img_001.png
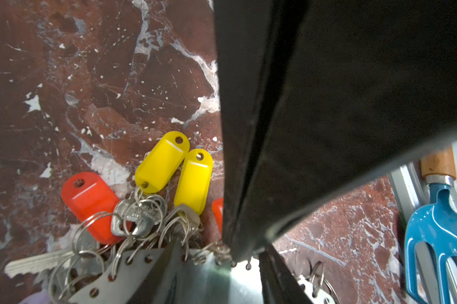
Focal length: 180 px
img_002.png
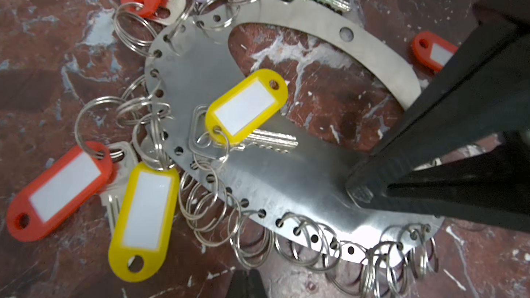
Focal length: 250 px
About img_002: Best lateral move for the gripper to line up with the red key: right.
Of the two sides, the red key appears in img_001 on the left.
